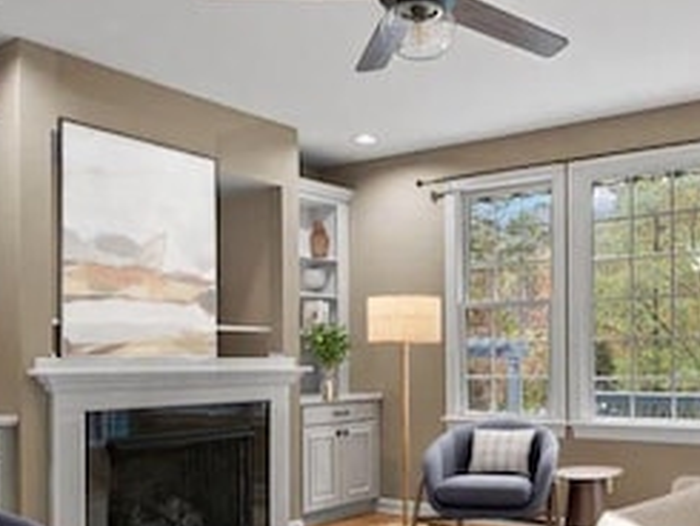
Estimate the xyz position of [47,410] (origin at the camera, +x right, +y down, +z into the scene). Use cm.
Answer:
(-141, 73, 432)

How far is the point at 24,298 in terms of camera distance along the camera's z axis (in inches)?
170

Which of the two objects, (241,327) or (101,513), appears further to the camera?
(241,327)

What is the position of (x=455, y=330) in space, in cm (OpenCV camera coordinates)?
(77, 48, 590)

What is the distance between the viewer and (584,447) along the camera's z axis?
5.15 metres

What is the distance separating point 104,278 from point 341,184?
99.3 inches

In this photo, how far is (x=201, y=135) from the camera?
17.2ft

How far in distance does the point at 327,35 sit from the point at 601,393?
2.69 m

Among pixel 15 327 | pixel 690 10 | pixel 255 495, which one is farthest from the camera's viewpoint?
pixel 255 495

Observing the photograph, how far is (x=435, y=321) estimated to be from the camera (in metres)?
5.47

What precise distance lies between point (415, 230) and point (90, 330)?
2.52 m

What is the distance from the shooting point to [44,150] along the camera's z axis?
4476 mm

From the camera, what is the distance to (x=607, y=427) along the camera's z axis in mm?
5025

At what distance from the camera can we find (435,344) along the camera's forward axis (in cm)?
601

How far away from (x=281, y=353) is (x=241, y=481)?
891 mm

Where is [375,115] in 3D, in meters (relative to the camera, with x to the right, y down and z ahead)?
(0.20, -0.90, 5.47)

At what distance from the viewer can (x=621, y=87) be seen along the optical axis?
185 inches

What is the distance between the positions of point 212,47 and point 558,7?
1.71 m

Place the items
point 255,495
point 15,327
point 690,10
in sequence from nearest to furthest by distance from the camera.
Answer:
point 690,10 → point 15,327 → point 255,495

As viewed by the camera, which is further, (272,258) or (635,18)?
(272,258)

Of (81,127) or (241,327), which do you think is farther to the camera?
(241,327)

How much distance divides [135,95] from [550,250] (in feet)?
8.57

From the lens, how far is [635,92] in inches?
188
